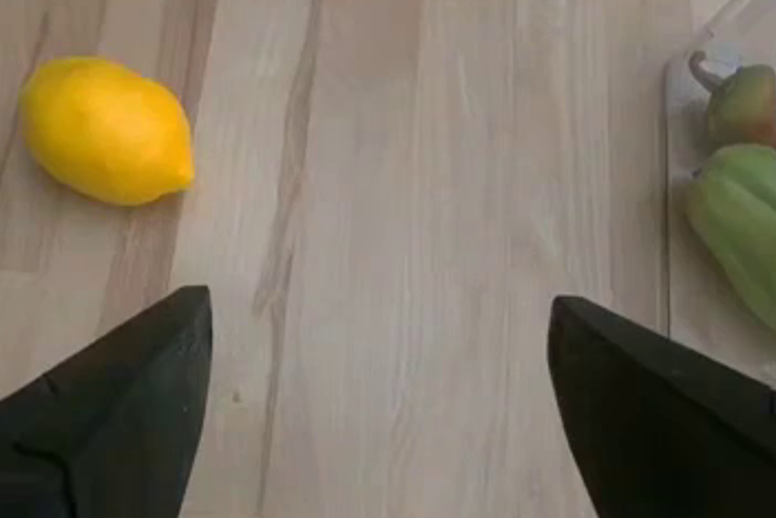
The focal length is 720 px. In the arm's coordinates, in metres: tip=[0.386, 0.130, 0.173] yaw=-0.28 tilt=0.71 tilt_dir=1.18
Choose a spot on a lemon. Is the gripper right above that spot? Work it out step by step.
Lemon: at (105, 118)
Where the gripper would land: (304, 400)
Offset right in the picture: about -0.075 m
Offset up in the picture: about 0.091 m
Picture right, in the arm's axes = (cos(yaw), sin(yaw)) = (cos(-0.28), sin(-0.28)) = (0.961, -0.276)
Picture up, in the arm's axes = (-sin(yaw), cos(yaw)) = (0.276, 0.961)
Move = offset right * picture right + offset up * picture up = -0.075 * (0.961, -0.276) + 0.091 * (0.276, 0.961) = (-0.047, 0.108) m
Goal = tip + move = (0.386, 0.130) + (-0.047, 0.108) = (0.339, 0.238) m
Length of the move = sqrt((-0.047)^2 + 0.108^2) = 0.118 m
Lined up (within 0.02 m)? 0.118 >= 0.02, so no
